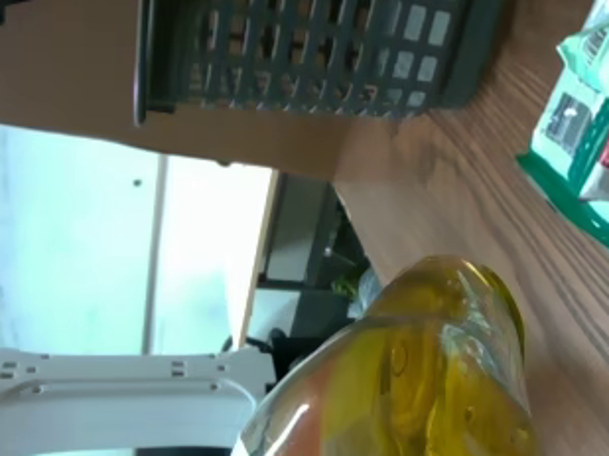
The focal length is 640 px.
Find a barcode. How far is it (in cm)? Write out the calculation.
Location: (570, 115)
Edges: (557, 143), (578, 101)
Size in pixels = sqrt((578 - 557)^2 + (143 - 101)^2) = 47 px
Actual size: about 2.9 cm
Distance from the camera = focal length * actual size / size in pixels = 640 * 2.9 / 47 = 39.5 cm
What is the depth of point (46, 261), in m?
2.54
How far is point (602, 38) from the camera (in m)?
0.34
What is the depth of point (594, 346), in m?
0.39
